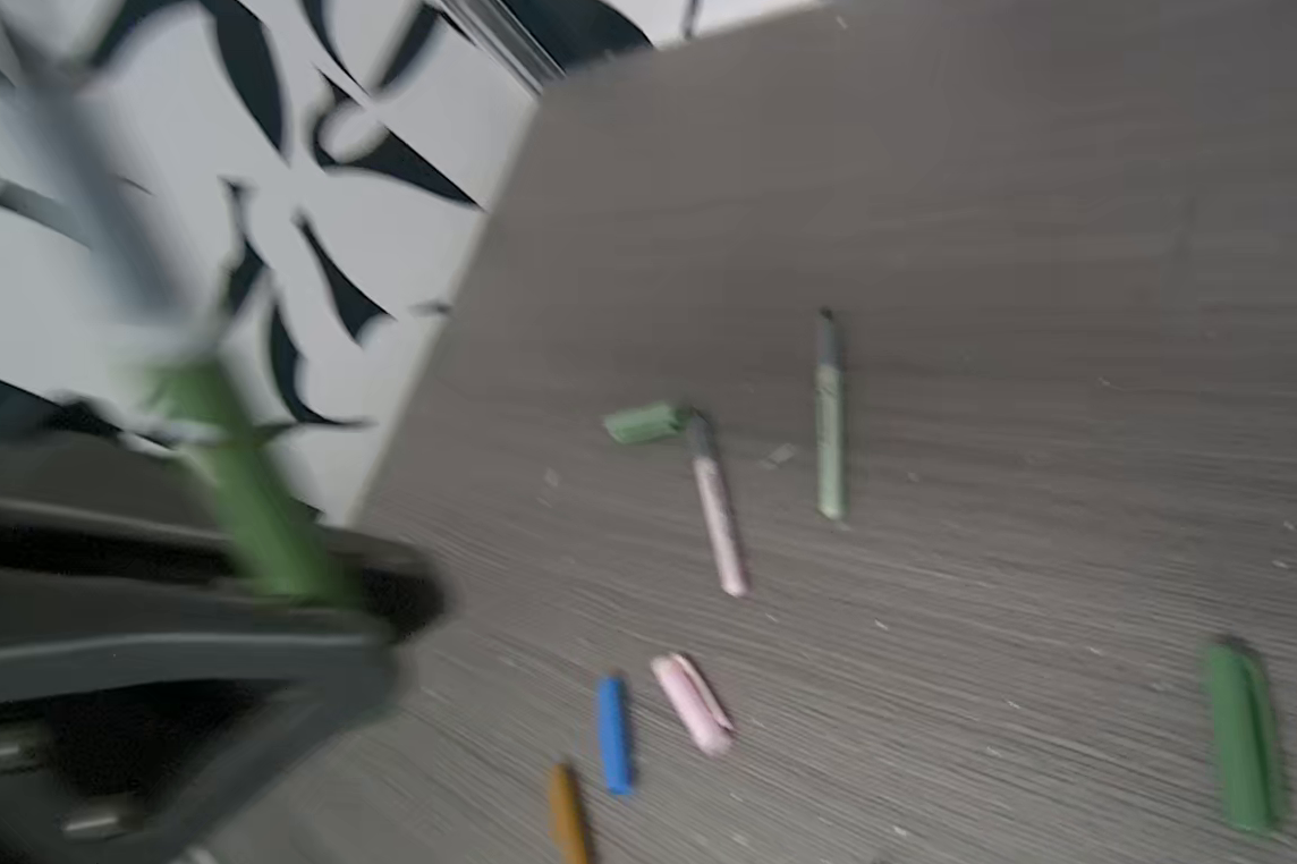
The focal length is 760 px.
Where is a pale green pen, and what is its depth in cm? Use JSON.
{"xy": [829, 422], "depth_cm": 40.4}
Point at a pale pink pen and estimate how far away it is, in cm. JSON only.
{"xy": [721, 526], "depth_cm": 42.1}
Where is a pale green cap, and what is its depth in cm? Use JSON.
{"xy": [645, 422], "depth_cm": 48.5}
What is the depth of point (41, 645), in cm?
11.4
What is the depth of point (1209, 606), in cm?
28.5
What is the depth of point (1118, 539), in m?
0.31
